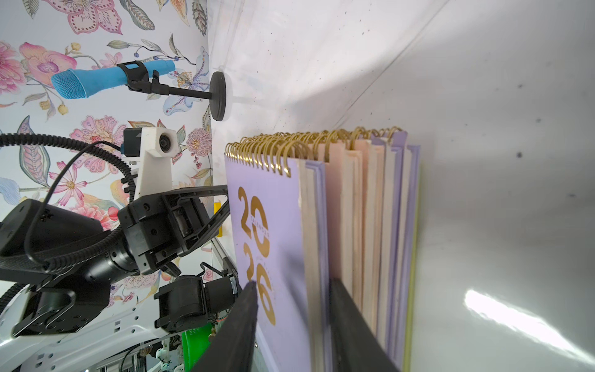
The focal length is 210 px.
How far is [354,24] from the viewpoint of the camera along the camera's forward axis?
16.3 centimetres

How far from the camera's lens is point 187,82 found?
0.68 meters

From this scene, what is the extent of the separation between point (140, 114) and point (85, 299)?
556mm

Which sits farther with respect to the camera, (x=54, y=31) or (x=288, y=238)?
(x=54, y=31)

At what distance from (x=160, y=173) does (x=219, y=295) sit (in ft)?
1.02

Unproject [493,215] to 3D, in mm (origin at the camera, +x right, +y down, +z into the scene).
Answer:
(98, 17, 100)

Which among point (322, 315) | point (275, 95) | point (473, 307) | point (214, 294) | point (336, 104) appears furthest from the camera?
point (214, 294)

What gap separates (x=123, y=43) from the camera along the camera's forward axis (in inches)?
23.42

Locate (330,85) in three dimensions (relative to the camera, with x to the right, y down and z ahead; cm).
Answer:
(3.6, -7.9, 18.9)

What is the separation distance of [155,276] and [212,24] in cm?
73.9

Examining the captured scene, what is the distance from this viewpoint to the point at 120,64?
17.52 inches

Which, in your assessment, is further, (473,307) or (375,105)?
(375,105)

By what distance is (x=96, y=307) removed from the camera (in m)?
0.23

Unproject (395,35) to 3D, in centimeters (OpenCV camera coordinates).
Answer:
(6.9, -8.7, 13.6)

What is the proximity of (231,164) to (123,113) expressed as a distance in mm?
642

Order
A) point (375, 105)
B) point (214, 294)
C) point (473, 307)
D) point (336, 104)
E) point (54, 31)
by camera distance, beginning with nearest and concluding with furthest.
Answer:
point (473, 307) < point (375, 105) < point (336, 104) < point (214, 294) < point (54, 31)

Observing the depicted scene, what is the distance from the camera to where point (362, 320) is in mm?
72

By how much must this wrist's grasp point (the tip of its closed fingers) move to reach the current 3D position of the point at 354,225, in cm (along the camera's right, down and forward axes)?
(2.9, -3.0, 0.1)

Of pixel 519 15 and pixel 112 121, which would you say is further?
pixel 112 121

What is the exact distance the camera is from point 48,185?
1.777 ft

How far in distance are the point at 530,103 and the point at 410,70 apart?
59 millimetres

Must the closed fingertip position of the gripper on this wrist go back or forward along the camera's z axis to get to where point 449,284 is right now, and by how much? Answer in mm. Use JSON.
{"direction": "forward", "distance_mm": 22}

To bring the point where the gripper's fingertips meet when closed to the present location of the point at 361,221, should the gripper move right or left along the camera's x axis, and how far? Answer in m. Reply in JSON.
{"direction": "right", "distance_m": 0.033}

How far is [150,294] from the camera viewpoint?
67.9 centimetres

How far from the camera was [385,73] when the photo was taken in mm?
143

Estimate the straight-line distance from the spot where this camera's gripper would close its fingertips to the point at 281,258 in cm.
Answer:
1.7

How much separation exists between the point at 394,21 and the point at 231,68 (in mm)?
389
